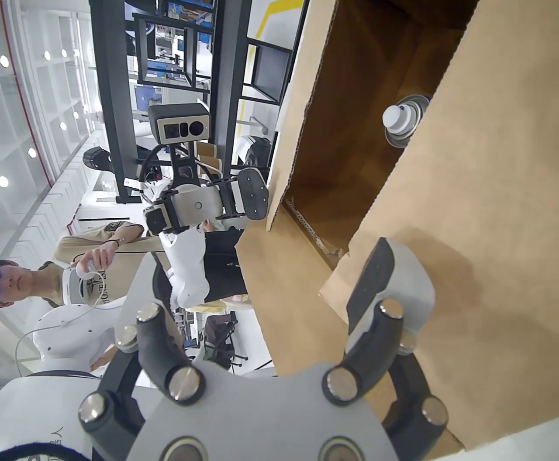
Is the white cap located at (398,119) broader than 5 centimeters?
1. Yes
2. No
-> 2.
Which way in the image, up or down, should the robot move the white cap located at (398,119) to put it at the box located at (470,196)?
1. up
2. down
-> 2.
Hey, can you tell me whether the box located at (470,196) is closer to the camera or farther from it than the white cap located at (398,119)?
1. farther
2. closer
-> 2.
